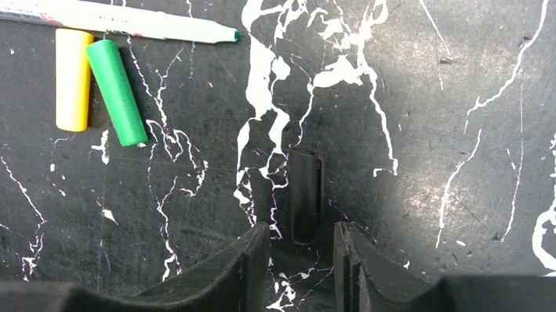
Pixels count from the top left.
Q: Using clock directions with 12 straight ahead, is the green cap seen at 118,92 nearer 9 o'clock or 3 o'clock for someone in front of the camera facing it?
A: 3 o'clock
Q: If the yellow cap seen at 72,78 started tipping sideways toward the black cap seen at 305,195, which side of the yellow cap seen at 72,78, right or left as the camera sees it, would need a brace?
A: right
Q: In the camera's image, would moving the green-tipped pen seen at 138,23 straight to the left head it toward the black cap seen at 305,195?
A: no
